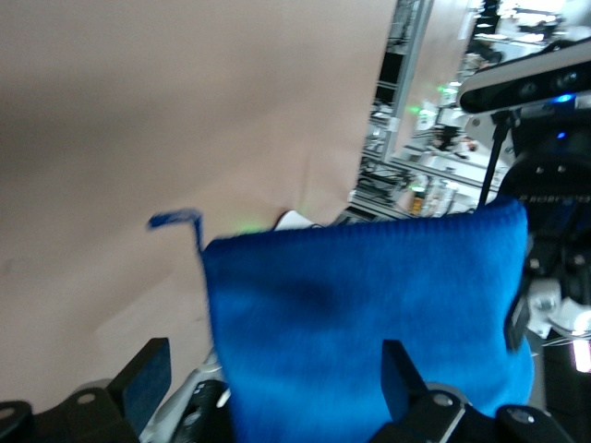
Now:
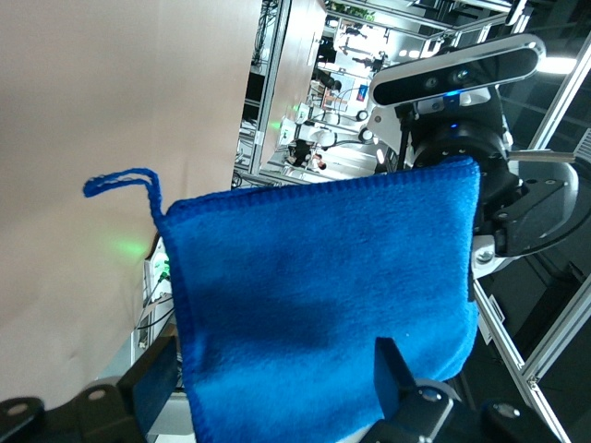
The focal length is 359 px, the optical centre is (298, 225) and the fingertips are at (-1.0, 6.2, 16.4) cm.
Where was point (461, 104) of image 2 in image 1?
[577, 107]
